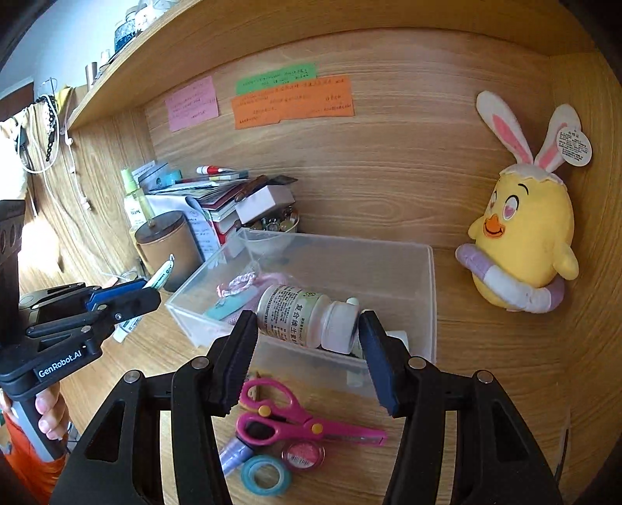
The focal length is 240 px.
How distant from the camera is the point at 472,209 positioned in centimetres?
30.4

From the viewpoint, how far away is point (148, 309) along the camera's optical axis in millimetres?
145

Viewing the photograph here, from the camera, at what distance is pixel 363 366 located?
15.5 centimetres

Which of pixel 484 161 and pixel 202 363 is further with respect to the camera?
pixel 484 161

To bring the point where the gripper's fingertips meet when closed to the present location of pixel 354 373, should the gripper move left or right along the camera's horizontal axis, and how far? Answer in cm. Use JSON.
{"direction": "right", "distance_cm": 3.6}

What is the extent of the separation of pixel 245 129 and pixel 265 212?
6.26 inches

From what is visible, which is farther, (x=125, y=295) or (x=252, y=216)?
(x=252, y=216)

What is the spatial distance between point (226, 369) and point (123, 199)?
53.0 centimetres

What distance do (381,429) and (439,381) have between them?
0.493 feet

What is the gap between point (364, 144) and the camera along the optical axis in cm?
31.9

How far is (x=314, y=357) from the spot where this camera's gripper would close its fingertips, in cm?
5.5

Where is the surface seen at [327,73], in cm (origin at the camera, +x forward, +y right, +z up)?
(26.8, 3.1, 26.4)

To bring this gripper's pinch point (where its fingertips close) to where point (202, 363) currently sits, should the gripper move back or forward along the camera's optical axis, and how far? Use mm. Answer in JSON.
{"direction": "back", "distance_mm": 55}

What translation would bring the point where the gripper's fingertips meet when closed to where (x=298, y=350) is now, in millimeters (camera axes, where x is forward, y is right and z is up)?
(42, -7, -32)

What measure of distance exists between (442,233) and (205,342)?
38.0cm

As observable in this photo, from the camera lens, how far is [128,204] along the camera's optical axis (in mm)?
330

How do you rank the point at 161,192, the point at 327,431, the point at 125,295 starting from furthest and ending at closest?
the point at 161,192
the point at 327,431
the point at 125,295

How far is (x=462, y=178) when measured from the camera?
0.28m

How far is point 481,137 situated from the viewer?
23.7 centimetres

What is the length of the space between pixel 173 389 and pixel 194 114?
0.48m

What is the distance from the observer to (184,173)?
0.47 metres

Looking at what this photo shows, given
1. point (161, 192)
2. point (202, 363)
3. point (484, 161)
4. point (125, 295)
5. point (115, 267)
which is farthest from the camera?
point (115, 267)

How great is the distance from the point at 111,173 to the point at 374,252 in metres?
0.53

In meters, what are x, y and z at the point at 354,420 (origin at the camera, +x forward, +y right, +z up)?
(0.177, 0.043, -0.145)

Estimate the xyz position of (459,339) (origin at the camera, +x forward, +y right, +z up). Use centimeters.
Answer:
(22.1, 17.3, -9.2)

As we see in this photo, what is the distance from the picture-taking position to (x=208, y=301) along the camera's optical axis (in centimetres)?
28.3

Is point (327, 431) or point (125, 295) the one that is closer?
point (125, 295)
